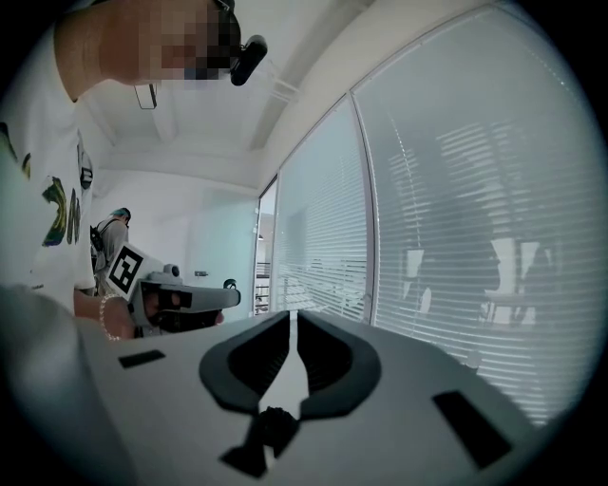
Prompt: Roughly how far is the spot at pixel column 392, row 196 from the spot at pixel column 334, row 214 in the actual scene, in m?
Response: 0.339 m

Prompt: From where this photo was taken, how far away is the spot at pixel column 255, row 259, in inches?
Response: 87.7 in

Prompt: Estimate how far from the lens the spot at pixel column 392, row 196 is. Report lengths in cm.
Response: 50.3 cm

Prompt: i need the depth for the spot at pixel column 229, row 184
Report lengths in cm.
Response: 229.9 cm

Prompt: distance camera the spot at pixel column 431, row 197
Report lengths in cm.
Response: 37.5 cm

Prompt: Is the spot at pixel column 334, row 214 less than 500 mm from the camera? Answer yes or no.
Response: No

